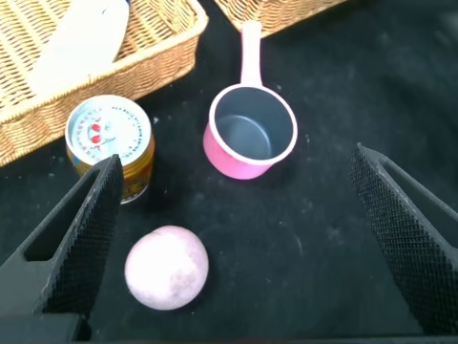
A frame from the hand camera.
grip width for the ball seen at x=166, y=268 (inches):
2.7
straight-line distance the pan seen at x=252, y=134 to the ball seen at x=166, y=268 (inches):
7.1
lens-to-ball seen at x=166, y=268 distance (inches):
9.4
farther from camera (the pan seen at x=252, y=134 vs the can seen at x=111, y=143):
pan
